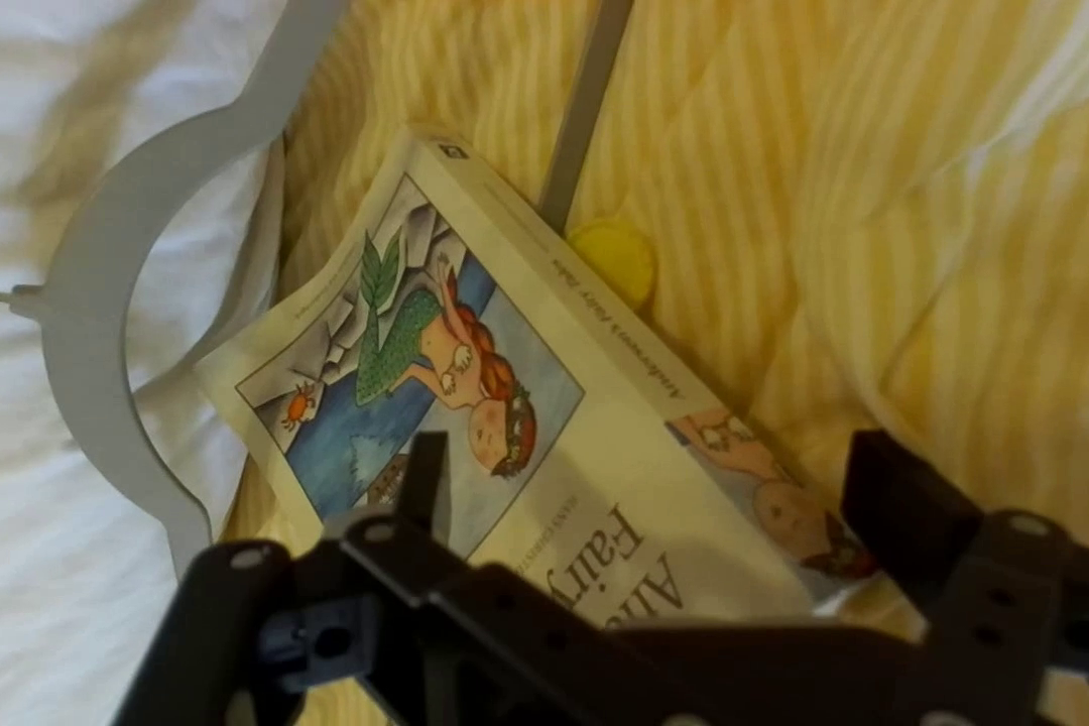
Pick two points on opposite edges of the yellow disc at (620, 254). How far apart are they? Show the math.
True span: about 2.8 cm
Endpoints: (590, 224), (653, 288)
Apparent span = sqrt((653 - 590)^2 + (288 - 224)^2) = 90 px
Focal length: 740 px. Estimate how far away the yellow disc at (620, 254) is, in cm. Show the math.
Distance = focal length * true span / apparent span = 740 * 2.8 / 90 = 23.0 cm
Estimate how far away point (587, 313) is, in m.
0.194
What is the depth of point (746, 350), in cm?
19.9
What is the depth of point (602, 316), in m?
0.194
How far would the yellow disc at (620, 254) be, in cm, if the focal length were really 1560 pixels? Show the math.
Distance = focal length * true span / apparent span = 1560 * 2.8 / 90 = 48.5 cm
